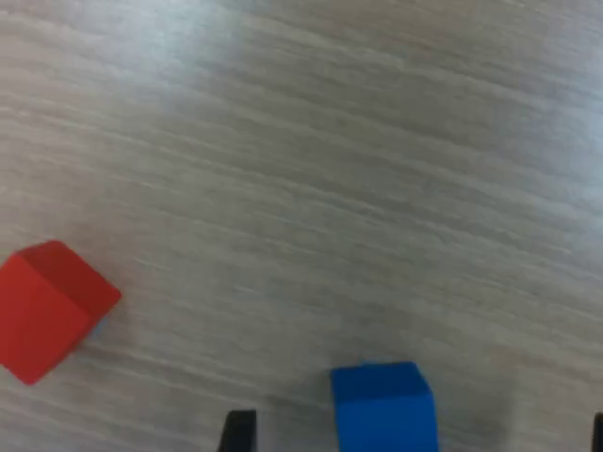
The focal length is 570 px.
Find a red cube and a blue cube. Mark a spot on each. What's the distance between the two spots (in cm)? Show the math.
Red cube: pixel (55, 297), depth ≈ 14.5 cm
Blue cube: pixel (383, 400), depth ≈ 14.8 cm
Offset across the image ≈ 8.7 cm
Depth offset = 14.8 - 14.5 = 0.3 cm
Distance = √(offset across the image² + depth offset²) = √(8.7² + 0.3²) = 8.7 cm
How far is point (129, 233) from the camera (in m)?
0.169
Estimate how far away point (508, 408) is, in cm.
17.4
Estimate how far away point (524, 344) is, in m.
0.171
